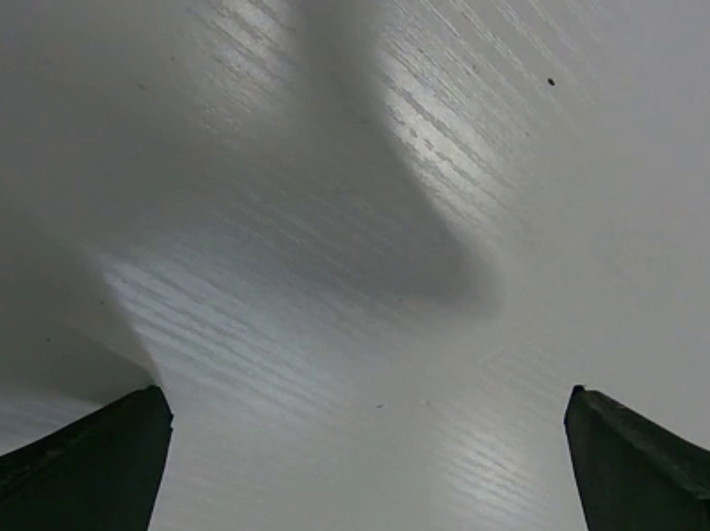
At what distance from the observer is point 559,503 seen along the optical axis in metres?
0.22

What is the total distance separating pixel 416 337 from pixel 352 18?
74 millimetres

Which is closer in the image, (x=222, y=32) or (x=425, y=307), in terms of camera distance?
(x=222, y=32)

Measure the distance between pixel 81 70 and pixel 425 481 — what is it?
13.7 centimetres

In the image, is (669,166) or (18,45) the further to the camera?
(669,166)

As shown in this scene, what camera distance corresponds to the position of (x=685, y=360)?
20.2 cm

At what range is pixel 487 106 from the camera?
0.14 m

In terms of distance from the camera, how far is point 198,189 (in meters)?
0.13

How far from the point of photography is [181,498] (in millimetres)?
167

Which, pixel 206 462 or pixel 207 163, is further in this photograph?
pixel 206 462

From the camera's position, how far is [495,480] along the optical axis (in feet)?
0.67

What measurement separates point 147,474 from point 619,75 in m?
0.12

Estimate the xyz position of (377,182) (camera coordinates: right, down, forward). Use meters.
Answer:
(0.005, -0.016, 0.138)

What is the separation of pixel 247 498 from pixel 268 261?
0.228 feet

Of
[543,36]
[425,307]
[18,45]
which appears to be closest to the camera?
[18,45]

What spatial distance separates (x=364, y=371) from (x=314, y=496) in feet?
0.14

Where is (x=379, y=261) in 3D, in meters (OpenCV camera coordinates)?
(0.005, -0.001, 0.148)

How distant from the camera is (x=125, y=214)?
0.412 feet

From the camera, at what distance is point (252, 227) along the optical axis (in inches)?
5.31

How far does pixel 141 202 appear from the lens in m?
0.12

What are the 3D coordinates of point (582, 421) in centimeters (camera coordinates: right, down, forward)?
(4.5, 3.1, 13.4)

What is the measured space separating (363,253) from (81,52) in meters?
0.06

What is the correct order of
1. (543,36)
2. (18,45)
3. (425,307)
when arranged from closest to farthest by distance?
(18,45)
(543,36)
(425,307)
